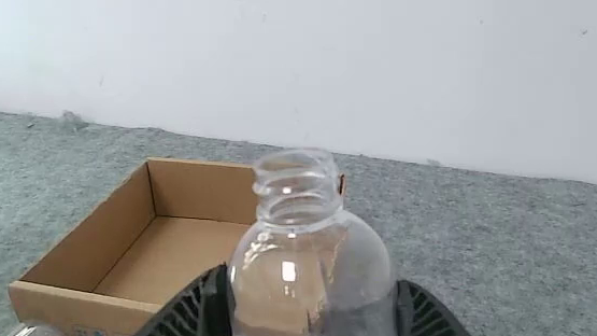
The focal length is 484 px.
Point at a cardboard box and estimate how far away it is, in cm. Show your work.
Pixel: (79, 242)
Edges: (59, 328), (236, 165)
Apparent size = sqrt((236 - 59)^2 + (328 - 165)^2) = 241 px
Actual size ≈ 15.1 cm
Distance from the camera = focal length * actual size / apparent size = 484 * 15.1 / 241 = 30.3 cm
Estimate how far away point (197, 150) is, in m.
0.480
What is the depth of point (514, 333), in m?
0.266
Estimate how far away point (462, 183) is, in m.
0.401
